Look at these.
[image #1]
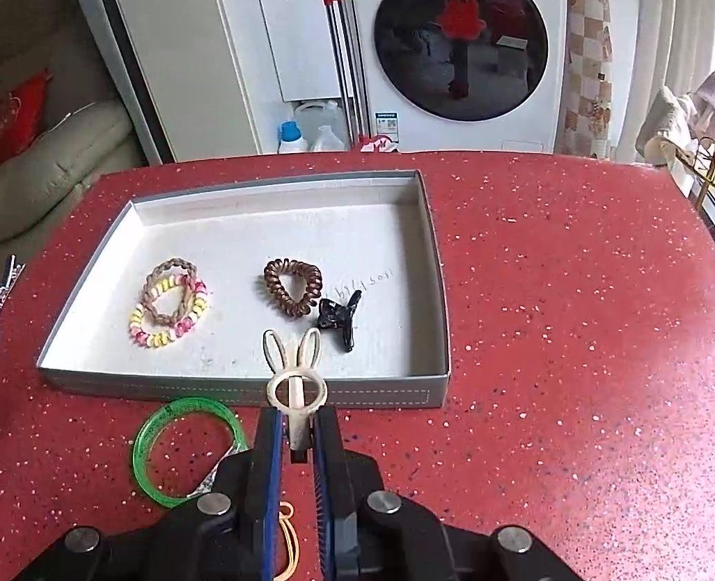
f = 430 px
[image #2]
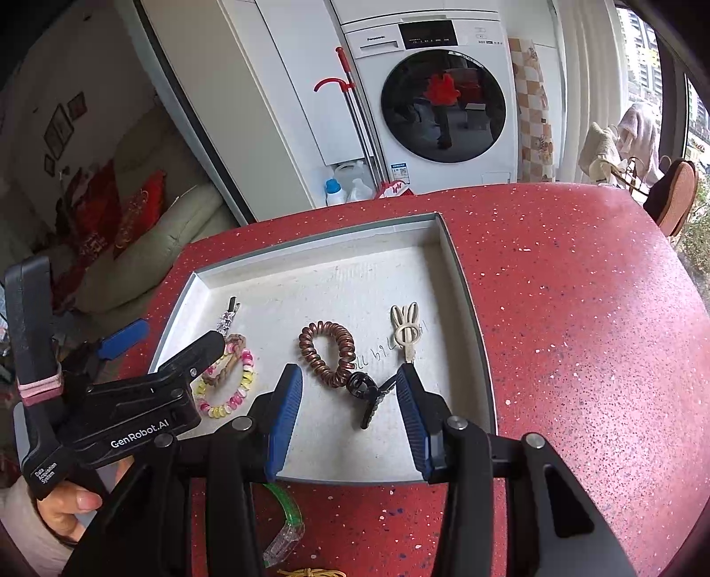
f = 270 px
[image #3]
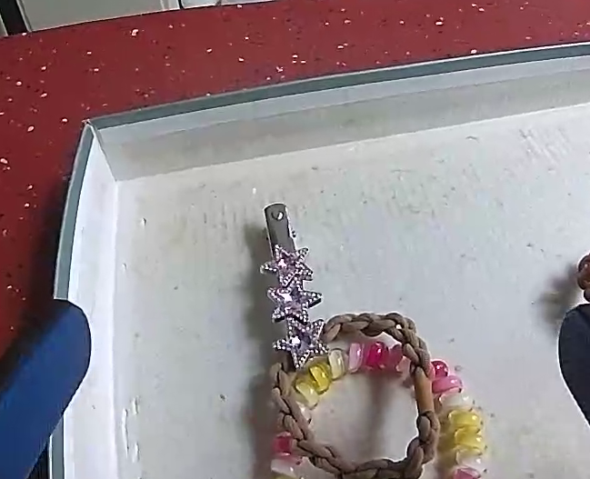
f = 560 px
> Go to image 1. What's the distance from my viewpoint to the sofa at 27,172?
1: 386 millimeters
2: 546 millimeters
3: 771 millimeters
3
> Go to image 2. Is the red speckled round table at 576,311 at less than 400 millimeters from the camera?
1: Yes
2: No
1
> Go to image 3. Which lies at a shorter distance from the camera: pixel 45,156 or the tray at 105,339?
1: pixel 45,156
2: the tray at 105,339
2
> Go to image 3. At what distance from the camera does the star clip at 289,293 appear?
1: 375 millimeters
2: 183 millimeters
2
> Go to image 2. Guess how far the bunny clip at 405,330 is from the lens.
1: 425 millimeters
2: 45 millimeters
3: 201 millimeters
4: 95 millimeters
3
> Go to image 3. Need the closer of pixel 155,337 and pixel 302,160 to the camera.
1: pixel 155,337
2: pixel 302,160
1
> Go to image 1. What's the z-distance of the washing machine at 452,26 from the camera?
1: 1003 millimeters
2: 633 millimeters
1
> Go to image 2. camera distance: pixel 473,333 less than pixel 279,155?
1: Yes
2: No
1
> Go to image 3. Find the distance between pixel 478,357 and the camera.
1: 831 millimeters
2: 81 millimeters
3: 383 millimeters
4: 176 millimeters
4
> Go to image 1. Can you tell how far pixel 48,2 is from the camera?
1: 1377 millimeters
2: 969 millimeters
2
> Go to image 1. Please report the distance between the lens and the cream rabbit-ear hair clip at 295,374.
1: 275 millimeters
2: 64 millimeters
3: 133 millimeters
3
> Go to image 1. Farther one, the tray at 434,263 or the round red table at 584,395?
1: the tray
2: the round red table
1
